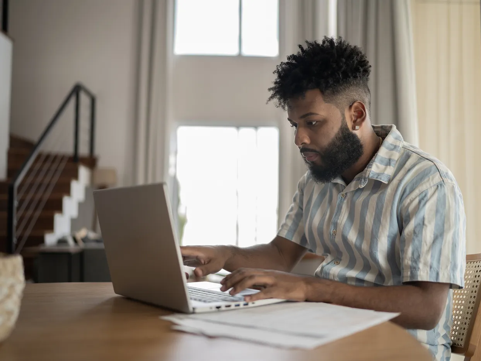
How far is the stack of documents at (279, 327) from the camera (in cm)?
77.5
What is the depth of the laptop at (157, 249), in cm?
92.4
